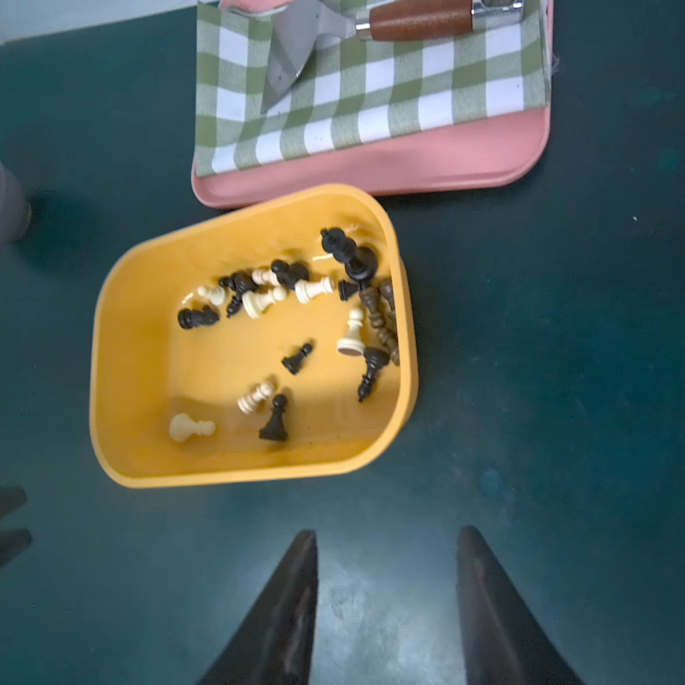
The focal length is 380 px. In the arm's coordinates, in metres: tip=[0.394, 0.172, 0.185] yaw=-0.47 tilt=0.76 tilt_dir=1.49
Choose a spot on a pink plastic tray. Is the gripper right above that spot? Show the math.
Pink plastic tray: at (383, 172)
Where the gripper would land: (464, 478)
Error right in the picture ~ -0.051 m
Error up in the picture ~ 0.212 m
Picture right, in the arm's axes = (cos(yaw), sin(yaw)) = (cos(-0.47), sin(-0.47)) = (0.892, -0.453)
Picture up, in the arm's axes = (-sin(yaw), cos(yaw)) = (0.453, 0.892)
Move = error right * picture right + error up * picture up = -0.051 * (0.892, -0.453) + 0.212 * (0.453, 0.892) = (0.051, 0.212) m
Target = tip + move = (0.394, 0.172) + (0.051, 0.212) = (0.445, 0.384) m
Length of the move = sqrt(0.051**2 + 0.212**2) = 0.218 m
Lined up (within 0.02 m)? 0.218 >= 0.02, so no
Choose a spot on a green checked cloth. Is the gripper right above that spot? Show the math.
Green checked cloth: at (354, 107)
Where the gripper would land: (464, 478)
Error right in the picture ~ -0.073 m
Error up in the picture ~ 0.267 m
Picture right, in the arm's axes = (cos(yaw), sin(yaw)) = (cos(-0.47), sin(-0.47)) = (0.892, -0.453)
Picture up, in the arm's axes = (-sin(yaw), cos(yaw)) = (0.453, 0.892)
Move = error right * picture right + error up * picture up = -0.073 * (0.892, -0.453) + 0.267 * (0.453, 0.892) = (0.056, 0.271) m
Target = tip + move = (0.394, 0.172) + (0.056, 0.271) = (0.450, 0.443) m
Length of the move = sqrt(0.056**2 + 0.271**2) = 0.277 m
Lined up (within 0.02 m)? 0.277 >= 0.02, so no
